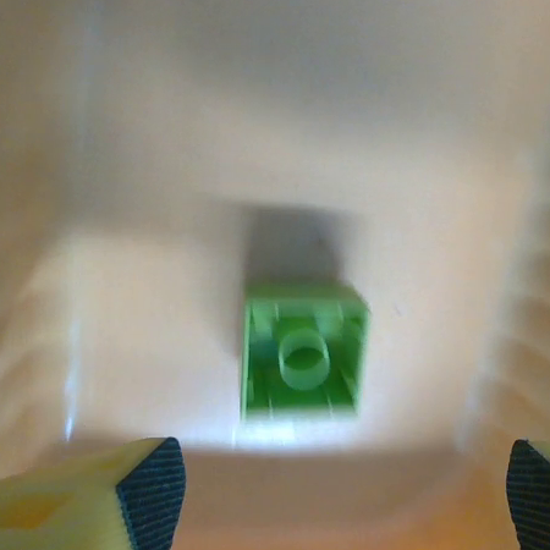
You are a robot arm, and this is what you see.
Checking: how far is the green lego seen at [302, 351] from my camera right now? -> approximately 13.0 centimetres
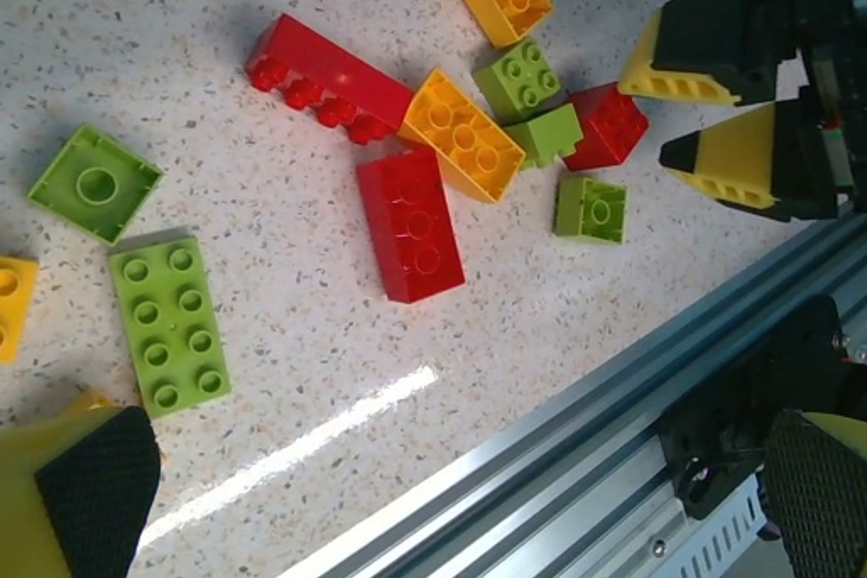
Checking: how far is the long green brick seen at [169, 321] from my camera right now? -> approximately 24.7 centimetres
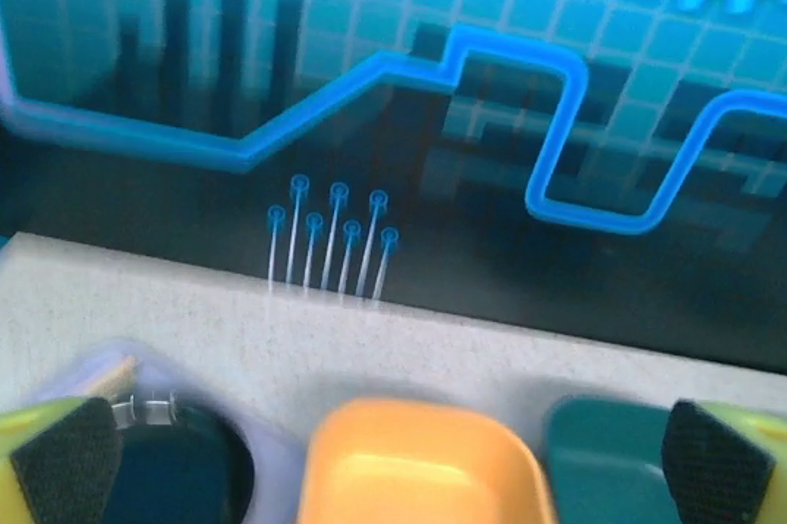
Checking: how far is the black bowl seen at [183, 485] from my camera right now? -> approximately 39.9 centimetres
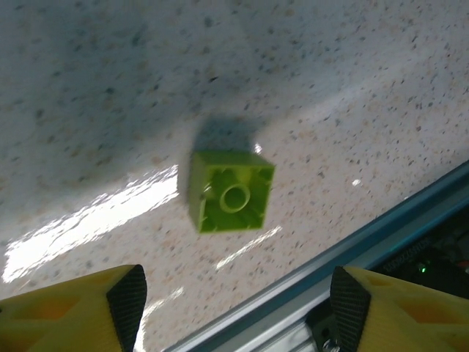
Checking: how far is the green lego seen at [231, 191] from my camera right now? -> approximately 12.5 centimetres
